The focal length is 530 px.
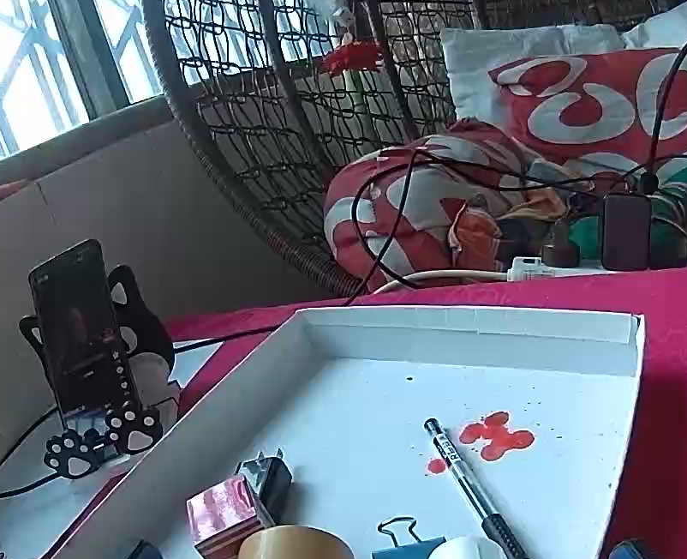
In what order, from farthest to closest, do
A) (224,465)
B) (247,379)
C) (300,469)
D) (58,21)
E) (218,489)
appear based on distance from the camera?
1. (58,21)
2. (247,379)
3. (224,465)
4. (300,469)
5. (218,489)

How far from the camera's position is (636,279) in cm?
35.8

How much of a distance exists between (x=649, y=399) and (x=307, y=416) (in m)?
0.21

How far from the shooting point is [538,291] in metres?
0.39

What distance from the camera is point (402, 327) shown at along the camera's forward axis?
1.160ft

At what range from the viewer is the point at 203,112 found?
56.7 centimetres

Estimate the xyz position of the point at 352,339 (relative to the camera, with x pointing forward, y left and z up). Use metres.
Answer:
(0.381, -0.006, -0.043)

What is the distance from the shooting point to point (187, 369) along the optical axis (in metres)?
0.48

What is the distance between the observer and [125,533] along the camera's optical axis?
0.871 ft

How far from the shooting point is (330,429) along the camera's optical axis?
0.32 meters

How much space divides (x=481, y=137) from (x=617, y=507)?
0.61 m

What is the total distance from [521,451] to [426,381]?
0.09 meters

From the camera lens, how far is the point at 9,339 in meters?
0.49

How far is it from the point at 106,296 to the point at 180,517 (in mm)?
188

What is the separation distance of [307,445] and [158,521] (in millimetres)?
106

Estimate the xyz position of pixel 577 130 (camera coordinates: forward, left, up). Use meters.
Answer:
(0.689, -0.327, 0.227)

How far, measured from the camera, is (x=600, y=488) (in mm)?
206

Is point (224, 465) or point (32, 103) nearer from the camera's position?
point (224, 465)

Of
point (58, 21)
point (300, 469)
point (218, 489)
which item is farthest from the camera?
point (58, 21)

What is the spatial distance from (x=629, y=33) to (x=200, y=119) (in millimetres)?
733

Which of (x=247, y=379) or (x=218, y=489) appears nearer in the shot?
(x=218, y=489)

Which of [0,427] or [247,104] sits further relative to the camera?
[247,104]

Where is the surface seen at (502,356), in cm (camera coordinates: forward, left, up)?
(31.3, -9.8, -4.6)
